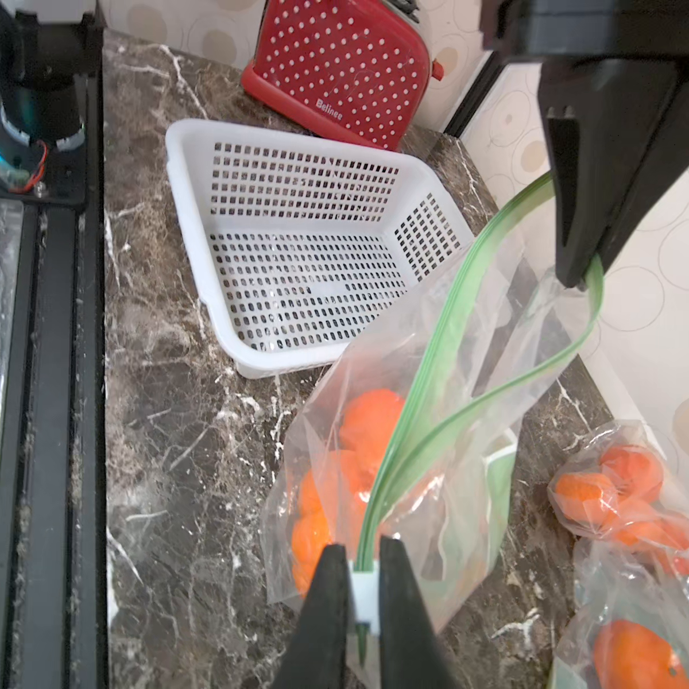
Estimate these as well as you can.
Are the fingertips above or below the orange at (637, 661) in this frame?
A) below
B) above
B
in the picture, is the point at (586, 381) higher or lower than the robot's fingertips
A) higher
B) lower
A
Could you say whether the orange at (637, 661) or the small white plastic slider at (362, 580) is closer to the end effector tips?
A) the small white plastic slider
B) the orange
A
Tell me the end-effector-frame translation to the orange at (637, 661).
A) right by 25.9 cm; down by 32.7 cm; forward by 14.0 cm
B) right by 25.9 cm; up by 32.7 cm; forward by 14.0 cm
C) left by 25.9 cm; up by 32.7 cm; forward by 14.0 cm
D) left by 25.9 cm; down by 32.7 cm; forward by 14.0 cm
A
